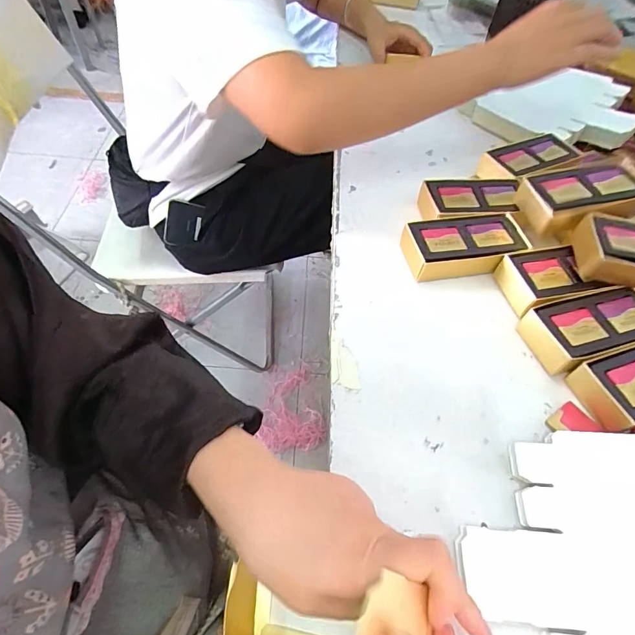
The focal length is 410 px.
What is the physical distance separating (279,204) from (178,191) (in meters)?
0.17

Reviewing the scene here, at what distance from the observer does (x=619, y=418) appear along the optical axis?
321 mm

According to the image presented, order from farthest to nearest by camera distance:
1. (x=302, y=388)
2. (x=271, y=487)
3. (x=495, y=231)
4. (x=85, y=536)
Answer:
(x=302, y=388)
(x=495, y=231)
(x=85, y=536)
(x=271, y=487)

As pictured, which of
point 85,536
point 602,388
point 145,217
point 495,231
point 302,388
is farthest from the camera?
point 302,388

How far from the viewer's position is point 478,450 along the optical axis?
321 mm

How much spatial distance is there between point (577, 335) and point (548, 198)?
14.7 centimetres

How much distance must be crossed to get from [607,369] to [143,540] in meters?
0.39

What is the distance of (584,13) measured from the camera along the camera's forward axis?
1.338 feet

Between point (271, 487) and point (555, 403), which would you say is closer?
point (271, 487)

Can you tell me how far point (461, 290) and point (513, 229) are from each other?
3.33 inches

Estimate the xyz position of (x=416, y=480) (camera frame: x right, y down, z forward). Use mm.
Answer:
(71, 119, 300)

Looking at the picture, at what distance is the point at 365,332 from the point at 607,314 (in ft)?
0.70

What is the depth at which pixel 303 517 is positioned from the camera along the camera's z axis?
217 millimetres

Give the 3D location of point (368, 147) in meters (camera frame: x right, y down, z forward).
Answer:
(0.065, -0.218, 0.528)

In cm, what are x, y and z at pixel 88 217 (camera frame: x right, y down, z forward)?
(-93.3, -40.4, 160.6)

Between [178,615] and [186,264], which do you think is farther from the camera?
[186,264]

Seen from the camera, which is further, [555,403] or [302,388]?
[302,388]

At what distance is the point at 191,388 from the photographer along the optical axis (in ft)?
0.88

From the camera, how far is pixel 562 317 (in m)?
0.36

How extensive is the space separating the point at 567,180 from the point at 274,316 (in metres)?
0.94

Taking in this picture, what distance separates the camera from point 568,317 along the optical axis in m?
0.36

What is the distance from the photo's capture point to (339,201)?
483 millimetres

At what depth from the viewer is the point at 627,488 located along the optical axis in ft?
0.99
